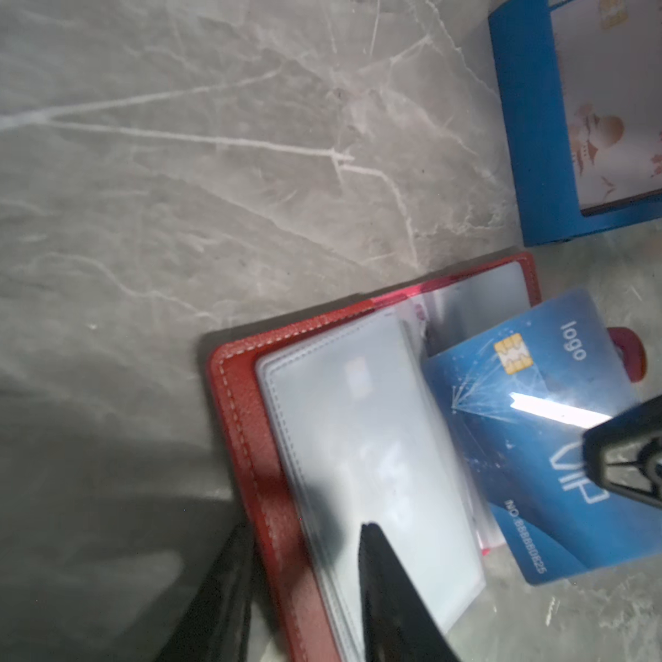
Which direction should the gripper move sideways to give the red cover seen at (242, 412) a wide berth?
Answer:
right
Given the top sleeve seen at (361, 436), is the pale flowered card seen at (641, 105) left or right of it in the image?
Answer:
right
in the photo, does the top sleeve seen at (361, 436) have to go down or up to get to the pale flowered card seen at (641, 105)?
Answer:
up
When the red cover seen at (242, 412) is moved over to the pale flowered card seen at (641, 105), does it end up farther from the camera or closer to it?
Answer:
farther
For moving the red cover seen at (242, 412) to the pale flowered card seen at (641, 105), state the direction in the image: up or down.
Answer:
up
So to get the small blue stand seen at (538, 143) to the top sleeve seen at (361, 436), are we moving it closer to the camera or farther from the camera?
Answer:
closer
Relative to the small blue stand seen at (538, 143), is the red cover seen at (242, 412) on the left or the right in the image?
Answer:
left
